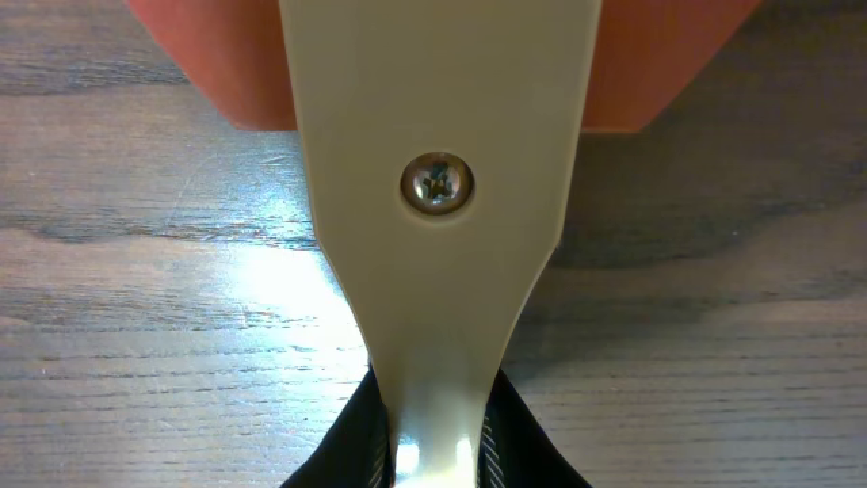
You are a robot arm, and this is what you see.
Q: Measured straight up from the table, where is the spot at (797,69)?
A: ~0.0 cm.
